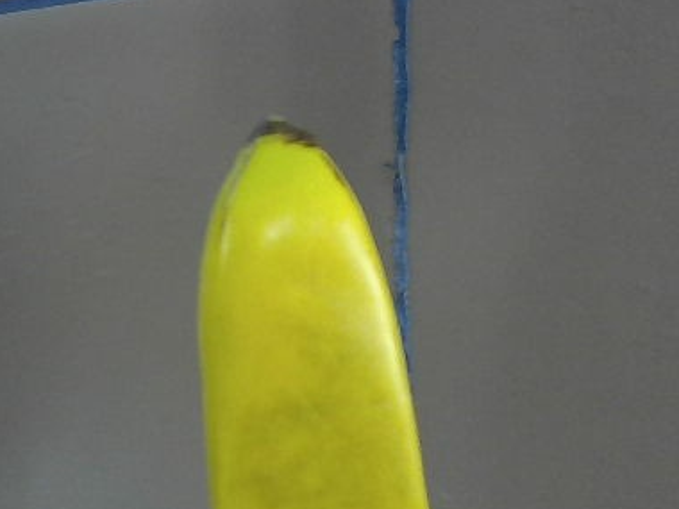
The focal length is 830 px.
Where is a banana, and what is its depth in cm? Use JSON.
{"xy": [318, 504], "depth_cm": 12.4}
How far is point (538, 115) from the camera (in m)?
0.374
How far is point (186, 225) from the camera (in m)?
0.464
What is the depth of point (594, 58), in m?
0.363
